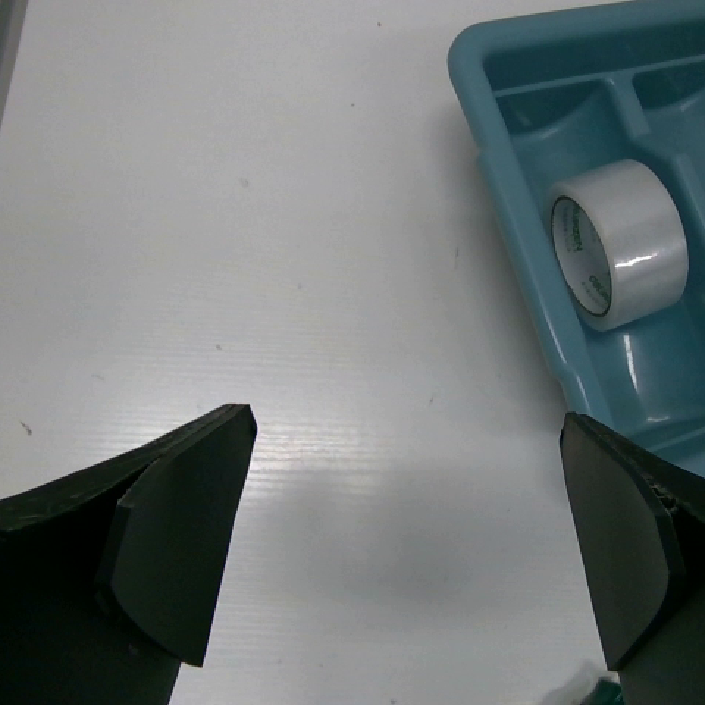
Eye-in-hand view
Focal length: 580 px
From the camera's view, which way would the tape roll have to be slid to move it toward the gripper, left or right?

left

To get the tape roll closer to the gripper, should someone slide it right or left in the camera image?

left

Which side edge, right or left, would the tray @ (473, 77) leave the frame through if it took the shortest horizontal path out?

right

